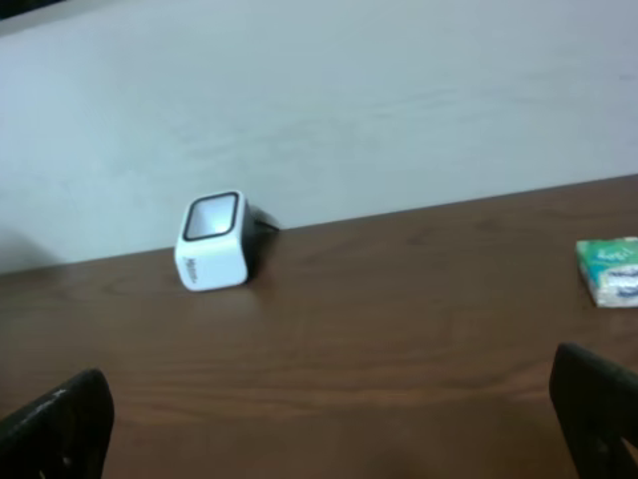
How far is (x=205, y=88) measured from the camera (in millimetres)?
547

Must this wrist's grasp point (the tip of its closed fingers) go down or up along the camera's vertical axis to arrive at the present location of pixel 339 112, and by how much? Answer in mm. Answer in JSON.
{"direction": "up", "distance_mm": 193}

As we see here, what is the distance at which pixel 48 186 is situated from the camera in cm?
65.2

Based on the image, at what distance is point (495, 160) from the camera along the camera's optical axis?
21.83 inches

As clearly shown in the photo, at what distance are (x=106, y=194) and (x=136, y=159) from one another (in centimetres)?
8.5

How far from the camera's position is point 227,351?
0.434 metres

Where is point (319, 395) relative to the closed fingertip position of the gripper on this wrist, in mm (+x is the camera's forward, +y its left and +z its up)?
(263, -1, -95)

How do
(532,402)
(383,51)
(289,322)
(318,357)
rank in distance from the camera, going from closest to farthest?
(532,402) < (318,357) < (289,322) < (383,51)

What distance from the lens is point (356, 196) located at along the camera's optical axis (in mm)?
596

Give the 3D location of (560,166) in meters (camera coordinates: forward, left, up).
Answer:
(0.560, -0.315, 0.095)

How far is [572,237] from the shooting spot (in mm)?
473

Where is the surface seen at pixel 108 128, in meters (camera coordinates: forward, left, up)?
(0.591, 0.291, 0.153)

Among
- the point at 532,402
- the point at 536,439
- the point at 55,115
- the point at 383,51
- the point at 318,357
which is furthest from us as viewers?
the point at 55,115

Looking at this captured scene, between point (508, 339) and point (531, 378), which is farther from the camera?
point (508, 339)

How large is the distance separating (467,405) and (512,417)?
31 mm

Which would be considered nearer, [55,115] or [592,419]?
[592,419]

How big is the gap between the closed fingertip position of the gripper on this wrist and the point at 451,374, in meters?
0.284

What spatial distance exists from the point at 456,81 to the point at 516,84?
0.227 ft

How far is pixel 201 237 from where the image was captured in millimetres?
523

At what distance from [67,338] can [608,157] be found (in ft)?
2.360

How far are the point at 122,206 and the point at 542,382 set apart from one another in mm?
592

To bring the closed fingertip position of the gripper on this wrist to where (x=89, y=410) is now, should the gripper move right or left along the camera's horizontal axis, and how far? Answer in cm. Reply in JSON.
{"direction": "left", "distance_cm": 4.6}

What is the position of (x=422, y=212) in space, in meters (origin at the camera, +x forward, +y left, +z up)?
(0.613, -0.146, 0.039)

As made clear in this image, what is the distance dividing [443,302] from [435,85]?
0.844ft

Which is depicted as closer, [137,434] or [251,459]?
[251,459]

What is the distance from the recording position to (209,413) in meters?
0.368

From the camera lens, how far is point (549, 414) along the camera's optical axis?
0.297 m
